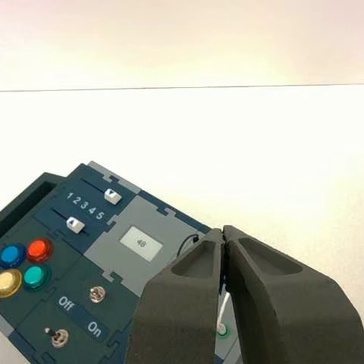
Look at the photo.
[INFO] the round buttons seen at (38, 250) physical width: 3cm.
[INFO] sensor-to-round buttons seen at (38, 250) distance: 38cm.
